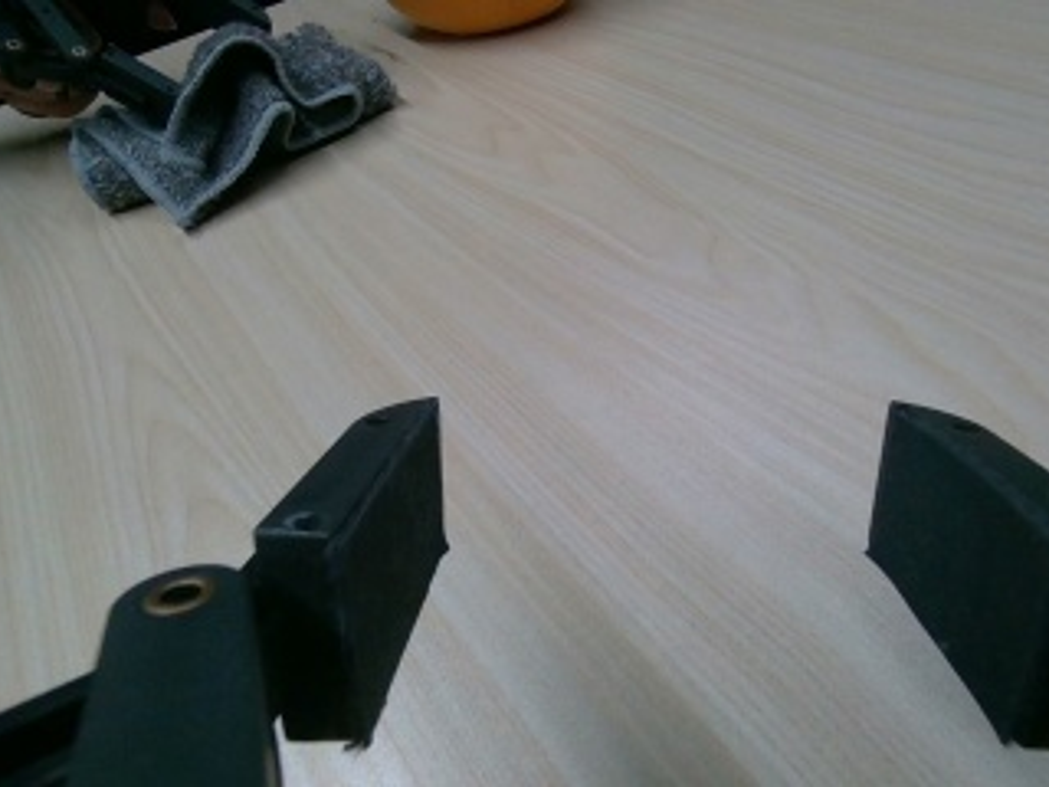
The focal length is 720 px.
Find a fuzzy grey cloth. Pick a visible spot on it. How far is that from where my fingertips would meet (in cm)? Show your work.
Where the fingertips would meet: at (645, 434), depth ≈ 11.2 cm
Fuzzy grey cloth: at (283, 90), depth ≈ 32.5 cm
Ahead = object depth - fingertip depth = 32.5 - 11.2 = 21.3 cm
Right of the fingertips ≈ -14.9 cm
Down from the fingertips ≈ -14.5 cm
Straight-line distance = √(ahead² + right² + down²) = √(21.3² + (-14.9)² + (-14.5)²) = 29.8 cm
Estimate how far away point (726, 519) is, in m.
0.171
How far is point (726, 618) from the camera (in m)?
0.154
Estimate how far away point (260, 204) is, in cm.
31.8
